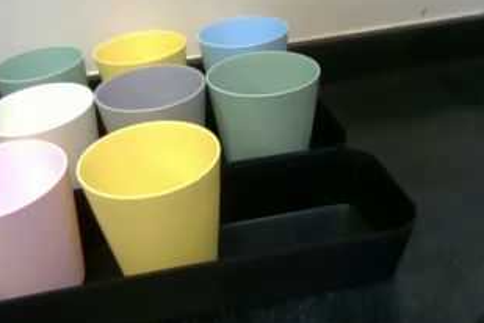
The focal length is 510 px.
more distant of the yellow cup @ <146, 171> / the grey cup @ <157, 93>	grey cup
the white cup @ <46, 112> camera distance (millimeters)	346
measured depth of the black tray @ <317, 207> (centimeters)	35
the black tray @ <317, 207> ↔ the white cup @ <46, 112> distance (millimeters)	197
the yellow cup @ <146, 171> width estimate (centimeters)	6
